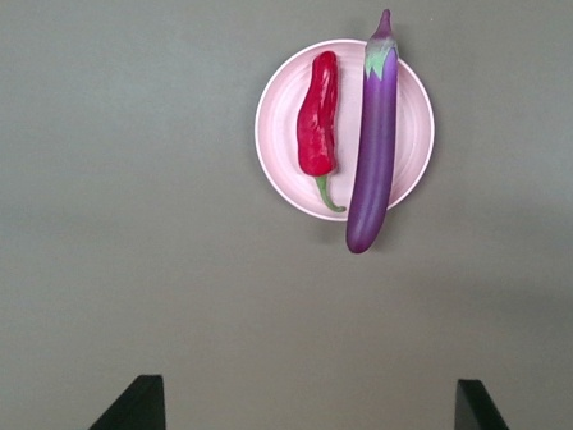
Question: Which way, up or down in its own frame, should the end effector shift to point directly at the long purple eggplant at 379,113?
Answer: up

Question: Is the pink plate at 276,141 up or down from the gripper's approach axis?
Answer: up

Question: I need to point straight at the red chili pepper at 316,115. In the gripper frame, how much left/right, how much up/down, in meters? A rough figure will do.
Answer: left 0.02, then up 0.14

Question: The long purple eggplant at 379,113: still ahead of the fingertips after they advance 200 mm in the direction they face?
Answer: yep

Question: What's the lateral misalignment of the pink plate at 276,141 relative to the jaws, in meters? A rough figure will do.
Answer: left 0.06

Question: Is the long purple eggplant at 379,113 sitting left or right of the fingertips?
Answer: right

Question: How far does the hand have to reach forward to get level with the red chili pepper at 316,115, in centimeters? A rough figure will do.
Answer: 38

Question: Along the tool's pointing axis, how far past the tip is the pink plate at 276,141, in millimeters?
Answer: 413

